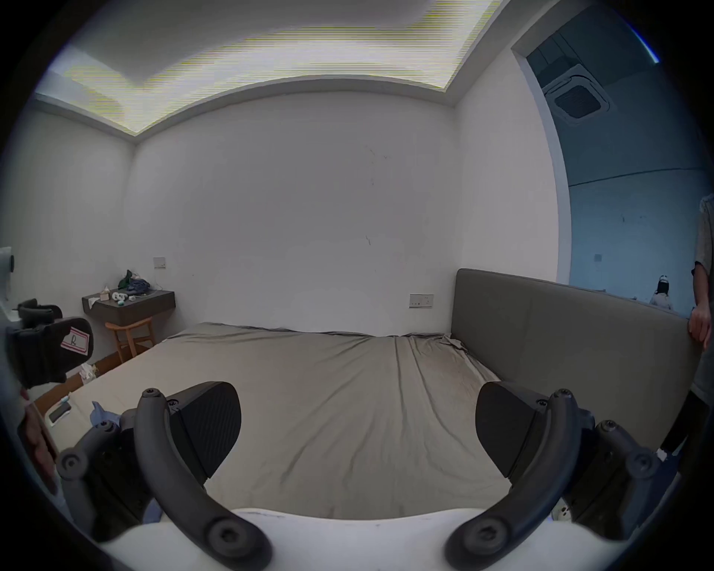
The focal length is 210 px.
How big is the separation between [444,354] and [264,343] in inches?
42.78

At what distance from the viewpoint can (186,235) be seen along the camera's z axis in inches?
51.41

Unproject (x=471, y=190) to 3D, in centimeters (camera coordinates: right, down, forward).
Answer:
(78.6, -65.9, 122.1)

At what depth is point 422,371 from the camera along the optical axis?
96.7cm

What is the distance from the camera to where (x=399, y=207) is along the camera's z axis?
4.411ft

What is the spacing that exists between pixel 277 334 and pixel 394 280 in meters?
0.881

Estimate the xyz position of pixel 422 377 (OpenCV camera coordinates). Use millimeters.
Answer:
(312, 433, 919)

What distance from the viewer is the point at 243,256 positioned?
1.358m

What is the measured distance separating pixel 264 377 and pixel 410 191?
4.608ft

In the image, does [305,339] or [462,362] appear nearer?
[462,362]

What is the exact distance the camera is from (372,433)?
576mm

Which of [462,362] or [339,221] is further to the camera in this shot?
[339,221]

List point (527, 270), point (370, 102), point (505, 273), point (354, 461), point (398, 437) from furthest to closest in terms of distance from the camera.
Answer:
point (370, 102) > point (505, 273) > point (527, 270) > point (398, 437) > point (354, 461)

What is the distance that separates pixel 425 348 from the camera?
1.231m

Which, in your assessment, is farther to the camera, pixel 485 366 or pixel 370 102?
pixel 370 102

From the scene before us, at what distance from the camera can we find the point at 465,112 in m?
1.091

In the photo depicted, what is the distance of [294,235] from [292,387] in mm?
955

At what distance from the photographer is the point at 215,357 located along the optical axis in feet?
3.084

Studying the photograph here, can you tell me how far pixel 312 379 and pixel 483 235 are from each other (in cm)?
124.9

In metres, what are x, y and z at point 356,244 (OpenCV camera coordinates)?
(-0.005, -0.278, 1.375)

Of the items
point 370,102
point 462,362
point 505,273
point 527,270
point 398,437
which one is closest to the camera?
point 398,437

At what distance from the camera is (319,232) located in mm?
1354

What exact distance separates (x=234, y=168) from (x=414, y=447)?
6.219 ft
